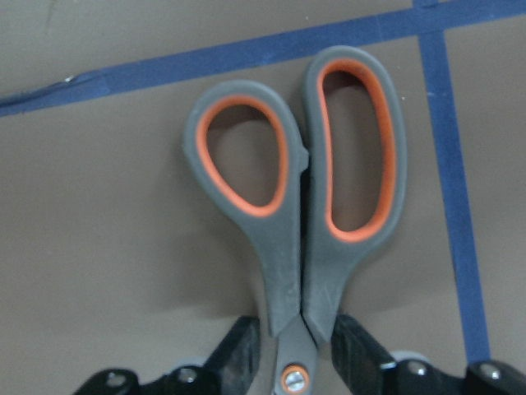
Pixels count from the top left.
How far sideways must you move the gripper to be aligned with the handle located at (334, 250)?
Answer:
About 13 mm right.
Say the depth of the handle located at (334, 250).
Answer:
Maybe 134 mm.
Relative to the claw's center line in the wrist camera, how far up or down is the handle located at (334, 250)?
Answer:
Go 42 mm up.
